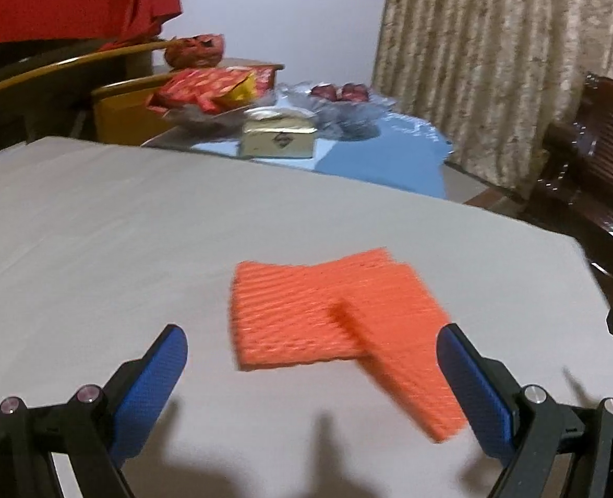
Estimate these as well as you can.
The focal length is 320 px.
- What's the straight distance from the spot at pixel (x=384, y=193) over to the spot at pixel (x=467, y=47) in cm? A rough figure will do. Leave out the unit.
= 199
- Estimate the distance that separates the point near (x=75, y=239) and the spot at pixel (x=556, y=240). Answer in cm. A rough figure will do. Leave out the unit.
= 69
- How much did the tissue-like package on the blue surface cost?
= Can't tell from the photo.
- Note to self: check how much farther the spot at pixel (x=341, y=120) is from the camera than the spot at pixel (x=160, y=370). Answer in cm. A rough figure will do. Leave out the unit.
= 53
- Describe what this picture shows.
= A gripper with two black and blue fingers reaches over a pale table with a ribbed orange cloth on it, while a blue surface holding various packages and a patterned curtain are in the background.
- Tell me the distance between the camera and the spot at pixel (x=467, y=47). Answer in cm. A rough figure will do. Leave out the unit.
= 165
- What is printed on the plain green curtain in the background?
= The curtain isn't plain green; it's beige and brown with a pattern.
